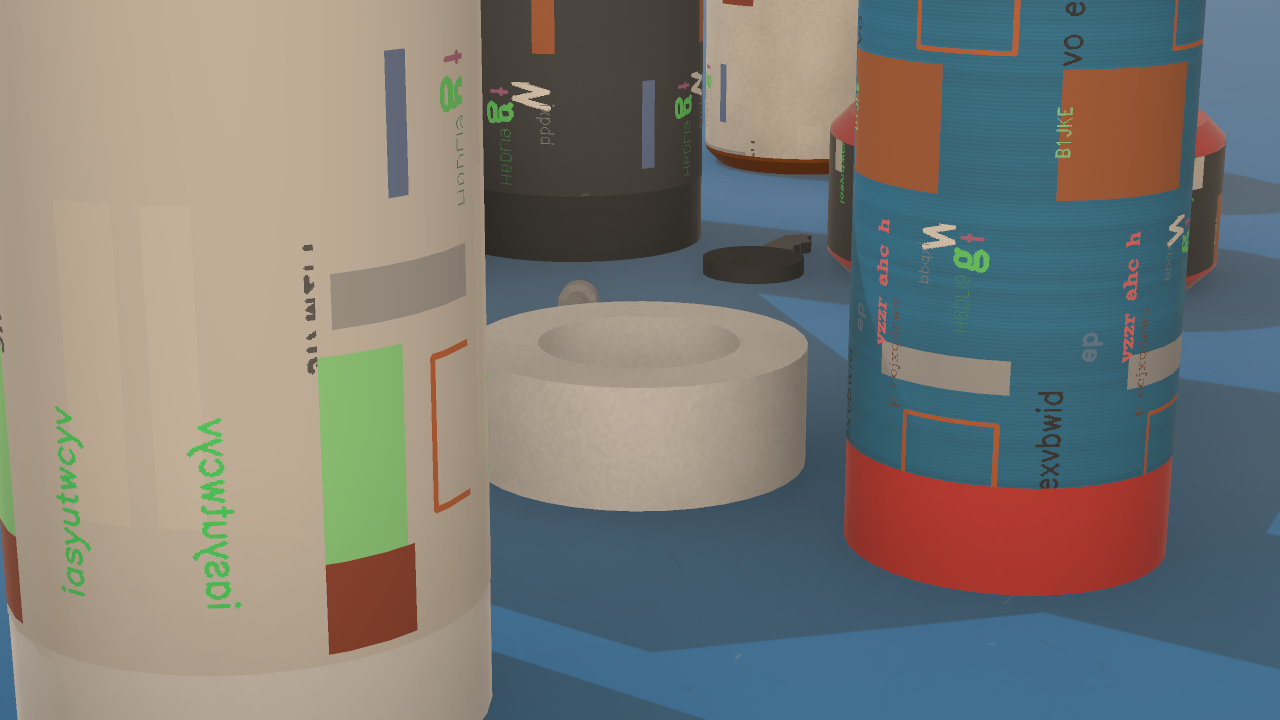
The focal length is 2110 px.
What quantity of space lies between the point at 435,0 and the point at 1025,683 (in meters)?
0.108

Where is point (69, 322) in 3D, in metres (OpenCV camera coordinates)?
(-0.057, -0.004, 0.211)

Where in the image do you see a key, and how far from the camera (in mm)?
(759, 261), 459 mm

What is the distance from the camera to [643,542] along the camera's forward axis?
0.983 ft

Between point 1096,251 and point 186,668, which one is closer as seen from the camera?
point 186,668

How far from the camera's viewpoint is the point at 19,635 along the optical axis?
0.230m

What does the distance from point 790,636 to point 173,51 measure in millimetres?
112

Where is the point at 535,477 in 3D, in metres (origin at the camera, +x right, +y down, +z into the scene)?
(-0.016, 0.018, 0.316)

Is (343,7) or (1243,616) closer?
(343,7)

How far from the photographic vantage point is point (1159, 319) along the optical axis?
27.7cm

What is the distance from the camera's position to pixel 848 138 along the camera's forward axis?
44.7 centimetres

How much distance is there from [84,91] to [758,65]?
381 millimetres

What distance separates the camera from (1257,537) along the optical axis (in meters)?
0.302

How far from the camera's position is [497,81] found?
46.8 centimetres

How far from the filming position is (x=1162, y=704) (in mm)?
247

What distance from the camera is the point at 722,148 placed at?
0.585 meters

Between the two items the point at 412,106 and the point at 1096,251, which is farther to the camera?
the point at 1096,251

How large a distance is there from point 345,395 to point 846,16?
374mm
